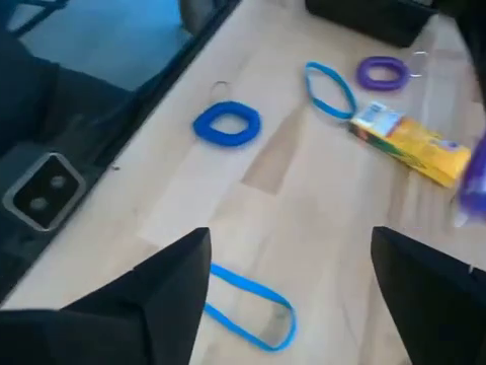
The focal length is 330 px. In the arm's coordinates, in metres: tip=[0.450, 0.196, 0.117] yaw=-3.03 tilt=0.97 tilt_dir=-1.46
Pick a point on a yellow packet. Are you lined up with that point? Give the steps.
Yellow packet: at (389, 130)
Going straight down, the gripper lands at: (283, 321)
Offset right in the picture ≈ 0.091 m
Offset up in the picture ≈ 0.148 m
Picture right, in the arm's axes = (cos(yaw), sin(yaw)) = (cos(-3.03), sin(-3.03)) = (-0.994, -0.111)
Picture up, in the arm's axes = (-sin(yaw), cos(yaw)) = (0.111, -0.994)
Move = offset right * picture right + offset up * picture up = 0.091 * (-0.994, -0.111) + 0.148 * (0.111, -0.994) = (-0.074, -0.157) m
Target = tip + move = (0.450, 0.196) + (-0.074, -0.157) = (0.376, 0.039) m
Length of the move = sqrt((-0.074)^2 + (-0.157)^2) = 0.174 m
Lined up (within 0.02 m)? 0.174 >= 0.02, so no
